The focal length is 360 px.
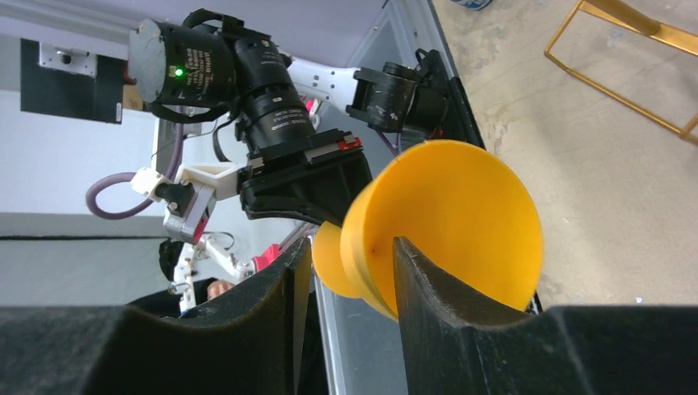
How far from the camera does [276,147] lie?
0.267m

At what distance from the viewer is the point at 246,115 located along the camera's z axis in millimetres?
294

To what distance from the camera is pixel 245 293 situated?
0.085 metres

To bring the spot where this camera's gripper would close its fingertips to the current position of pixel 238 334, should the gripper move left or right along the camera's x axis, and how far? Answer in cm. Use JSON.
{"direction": "left", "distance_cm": 1.6}

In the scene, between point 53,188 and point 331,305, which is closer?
point 331,305

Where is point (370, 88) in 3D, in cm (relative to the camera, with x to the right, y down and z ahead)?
(2.0, -15.1, 47.1)

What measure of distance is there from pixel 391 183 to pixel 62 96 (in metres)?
1.162

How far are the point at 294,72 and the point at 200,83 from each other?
277 millimetres

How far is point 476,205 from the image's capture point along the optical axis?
0.548ft

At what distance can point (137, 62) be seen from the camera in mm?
252

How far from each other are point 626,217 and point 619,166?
4.9 centimetres

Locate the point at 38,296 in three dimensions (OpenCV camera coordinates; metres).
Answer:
(-1.926, 0.566, 2.142)

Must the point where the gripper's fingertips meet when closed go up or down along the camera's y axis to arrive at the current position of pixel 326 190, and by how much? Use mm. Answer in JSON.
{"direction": "up", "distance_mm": 25}

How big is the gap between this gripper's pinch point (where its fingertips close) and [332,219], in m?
0.140

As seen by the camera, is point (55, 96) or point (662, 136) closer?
point (662, 136)

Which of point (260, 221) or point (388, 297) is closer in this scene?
point (388, 297)

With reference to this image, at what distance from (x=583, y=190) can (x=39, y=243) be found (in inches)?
116.53

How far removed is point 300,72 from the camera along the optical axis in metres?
0.509

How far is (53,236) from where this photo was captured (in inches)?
91.38

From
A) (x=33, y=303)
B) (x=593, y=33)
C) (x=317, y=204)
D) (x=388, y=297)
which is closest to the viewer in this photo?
(x=388, y=297)

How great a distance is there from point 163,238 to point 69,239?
557 mm

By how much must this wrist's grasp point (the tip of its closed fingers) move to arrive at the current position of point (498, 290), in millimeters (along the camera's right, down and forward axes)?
(66, 24, 10)

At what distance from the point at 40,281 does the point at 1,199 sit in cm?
53.0

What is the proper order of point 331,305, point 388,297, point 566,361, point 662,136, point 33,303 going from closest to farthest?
point 566,361, point 388,297, point 662,136, point 331,305, point 33,303

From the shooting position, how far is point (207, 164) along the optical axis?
265 millimetres

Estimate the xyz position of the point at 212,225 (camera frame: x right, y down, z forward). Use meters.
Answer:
(-1.034, 0.157, 2.581)

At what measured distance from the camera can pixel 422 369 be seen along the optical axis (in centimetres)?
8.0
